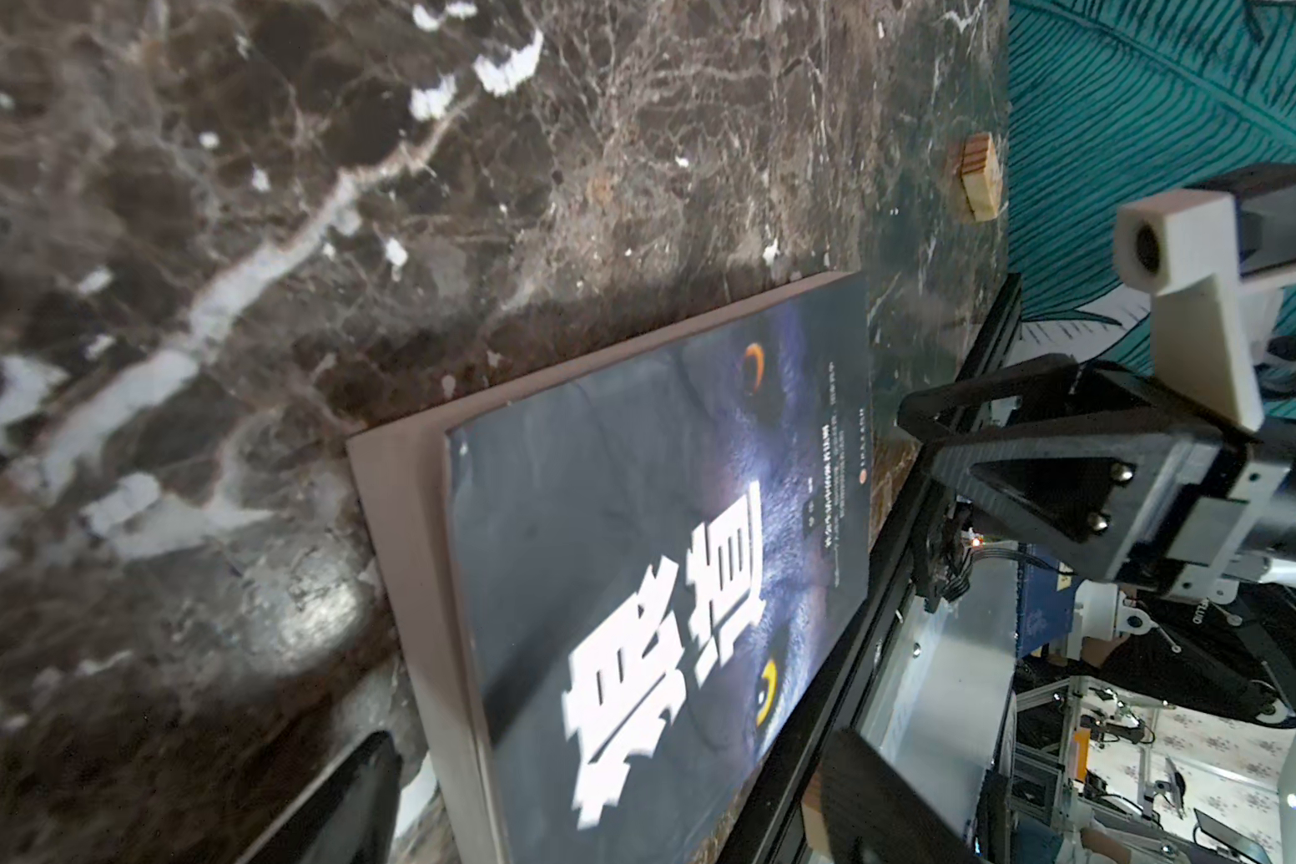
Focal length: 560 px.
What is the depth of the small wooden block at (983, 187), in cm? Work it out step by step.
Real size ≈ 6.1 cm
Endpoints: (971, 137), (992, 219)
Size in pixels = sqrt((992 - 971)^2 + (219 - 137)^2) = 85 px
Depth = focal length * real size / size in pixels = 560 * 6.1 / 85 = 40.2 cm
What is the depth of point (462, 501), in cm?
8.8
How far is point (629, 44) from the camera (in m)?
0.141
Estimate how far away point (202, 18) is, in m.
0.079
